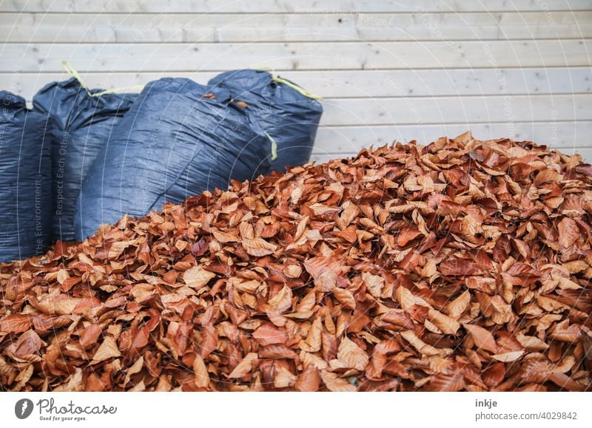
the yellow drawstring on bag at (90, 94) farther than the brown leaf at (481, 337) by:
0.8 metres
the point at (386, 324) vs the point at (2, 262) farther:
the point at (2, 262)
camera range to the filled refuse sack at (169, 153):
1.8 metres
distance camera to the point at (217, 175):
1.8 metres
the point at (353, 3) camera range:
2.2 metres
